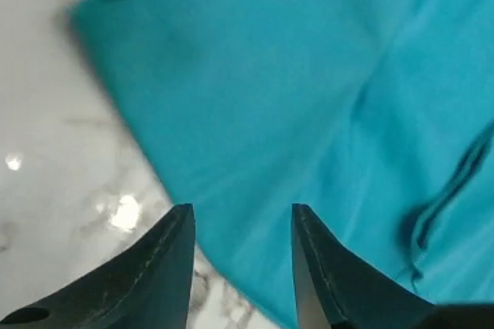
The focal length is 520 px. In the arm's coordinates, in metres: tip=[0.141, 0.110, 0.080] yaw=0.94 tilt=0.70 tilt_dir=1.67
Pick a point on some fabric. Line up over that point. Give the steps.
Fabric: at (431, 82)
Spot straight below the gripper: (153, 138)
Error right in the picture ≈ 0.160 m
Error up in the picture ≈ -0.005 m (measured parallel to the ground, though from here the point appears above the landing spot)
Picture right, in the arm's axes = (cos(yaw), sin(yaw)) = (cos(0.94), sin(0.94)) = (0.590, 0.808)
Picture up, in the arm's axes = (-sin(yaw), cos(yaw)) = (-0.808, 0.590)
Move = error right × picture right + error up × picture up = 0.160 × (0.590, 0.808) + (-0.005) × (-0.808, 0.590) = (0.098, 0.126) m
Goal = tip + move = (0.141, 0.110) + (0.098, 0.126) = (0.239, 0.236) m
Distance to move = √(0.098² + 0.126²) = 0.160 m
Already lined up (within 0.02 m)? 0.160 ≥ 0.02, so no
